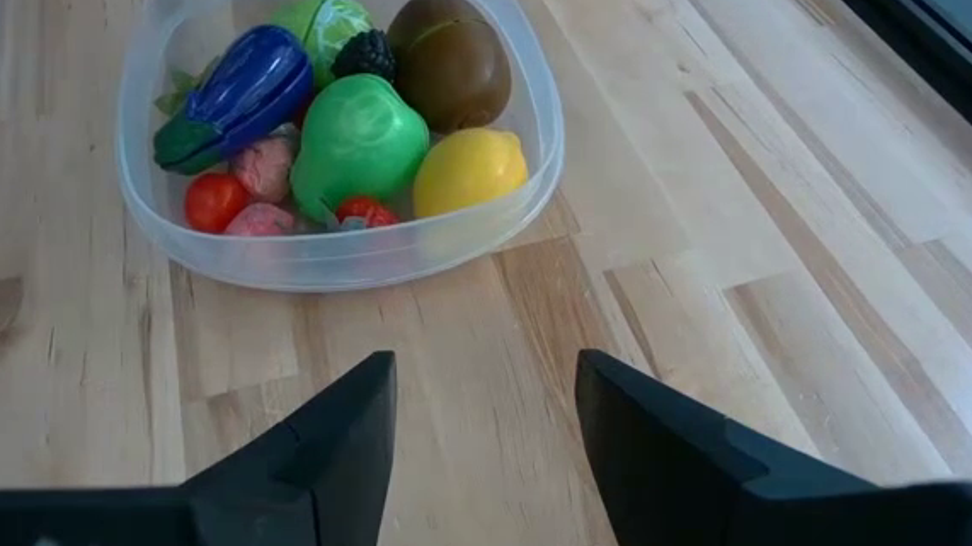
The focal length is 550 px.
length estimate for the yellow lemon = 4 cm
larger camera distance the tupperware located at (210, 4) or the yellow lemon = the tupperware
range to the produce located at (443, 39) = 23 cm
